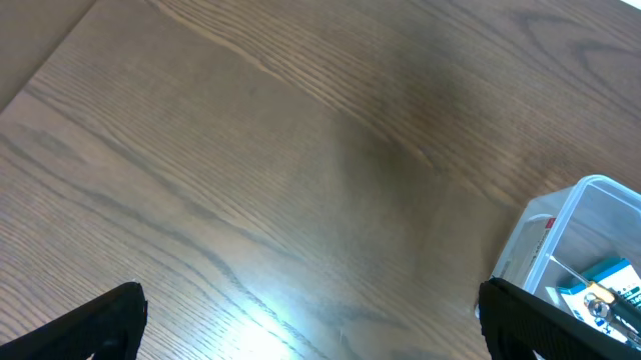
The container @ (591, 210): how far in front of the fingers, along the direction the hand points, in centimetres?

26.9 centimetres.

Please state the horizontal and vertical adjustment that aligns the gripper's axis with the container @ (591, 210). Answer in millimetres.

330 millimetres right; 135 millimetres down.

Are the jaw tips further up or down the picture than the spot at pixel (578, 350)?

Up.

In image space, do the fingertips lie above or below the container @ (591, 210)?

Below.

